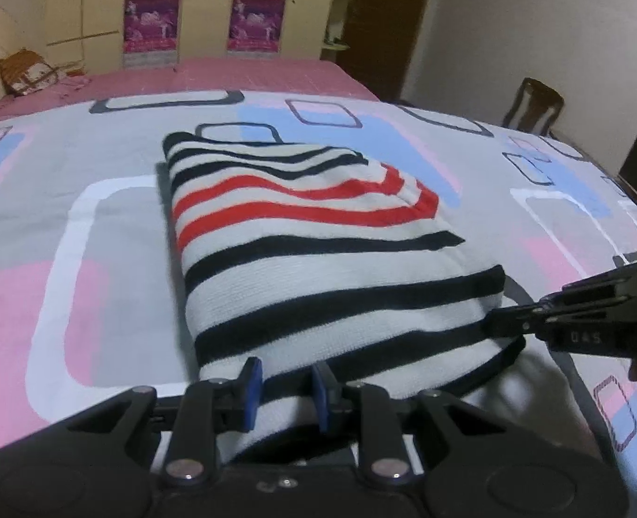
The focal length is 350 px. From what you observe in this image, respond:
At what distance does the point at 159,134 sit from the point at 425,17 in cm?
379.3

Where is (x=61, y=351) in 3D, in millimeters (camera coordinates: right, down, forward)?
(-155, 54, 165)

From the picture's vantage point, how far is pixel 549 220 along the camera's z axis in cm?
46.1

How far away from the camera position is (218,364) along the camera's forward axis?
0.156m

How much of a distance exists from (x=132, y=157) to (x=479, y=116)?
3.177 meters

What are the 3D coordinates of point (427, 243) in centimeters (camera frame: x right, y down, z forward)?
(8.0, -1.2, 25.1)

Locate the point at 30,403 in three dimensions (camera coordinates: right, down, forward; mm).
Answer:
(-162, 79, 135)

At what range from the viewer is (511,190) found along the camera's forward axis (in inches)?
19.53

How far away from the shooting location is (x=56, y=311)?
184 millimetres

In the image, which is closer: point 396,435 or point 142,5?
point 396,435

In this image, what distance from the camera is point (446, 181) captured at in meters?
0.447

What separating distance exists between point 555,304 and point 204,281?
22.9cm

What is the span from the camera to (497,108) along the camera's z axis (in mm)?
2557

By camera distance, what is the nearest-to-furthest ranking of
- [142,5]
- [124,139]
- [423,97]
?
[124,139], [142,5], [423,97]

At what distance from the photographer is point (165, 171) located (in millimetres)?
334

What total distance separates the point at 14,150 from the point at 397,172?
0.492 m

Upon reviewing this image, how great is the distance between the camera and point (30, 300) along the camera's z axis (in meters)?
0.182

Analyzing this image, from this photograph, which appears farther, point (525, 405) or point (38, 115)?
point (38, 115)

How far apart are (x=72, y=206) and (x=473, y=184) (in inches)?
19.40

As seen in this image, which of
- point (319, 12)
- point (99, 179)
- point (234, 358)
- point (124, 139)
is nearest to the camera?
point (234, 358)

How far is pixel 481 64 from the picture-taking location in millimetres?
2598

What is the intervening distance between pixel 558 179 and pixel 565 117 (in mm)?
2030

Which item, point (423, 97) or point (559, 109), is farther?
point (423, 97)
